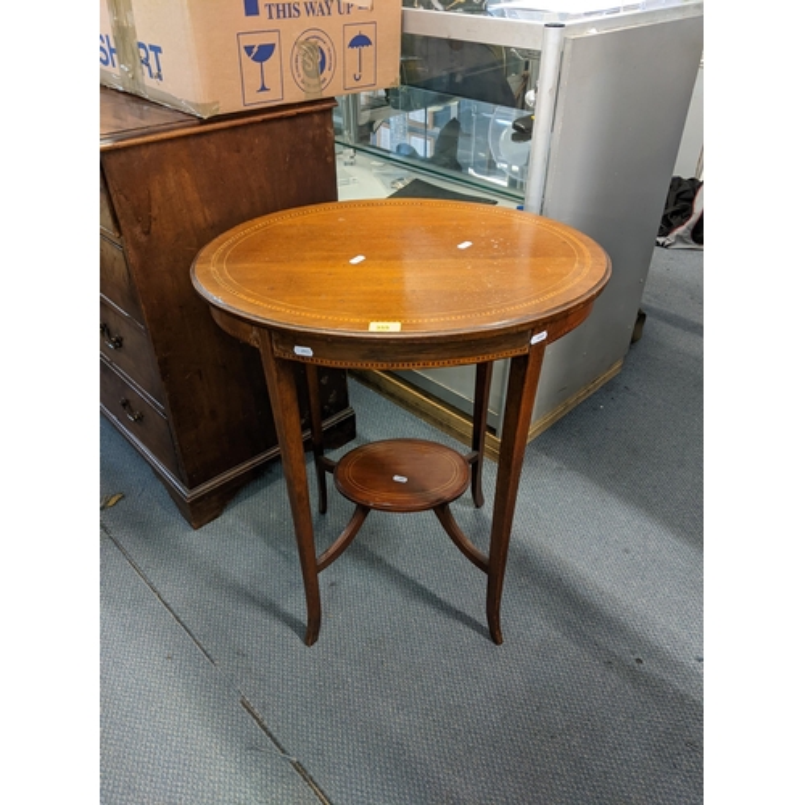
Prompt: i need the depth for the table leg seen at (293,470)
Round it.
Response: 153 cm

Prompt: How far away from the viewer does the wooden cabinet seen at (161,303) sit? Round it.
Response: 172 cm

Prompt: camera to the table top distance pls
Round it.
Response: 145 cm

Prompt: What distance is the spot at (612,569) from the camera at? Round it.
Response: 190 cm

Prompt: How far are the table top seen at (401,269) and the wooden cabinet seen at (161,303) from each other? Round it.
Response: 53 cm

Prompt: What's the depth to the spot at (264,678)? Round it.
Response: 168 cm

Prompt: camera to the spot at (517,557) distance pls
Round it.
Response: 193 cm

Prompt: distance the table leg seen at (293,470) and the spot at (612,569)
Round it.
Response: 77 cm

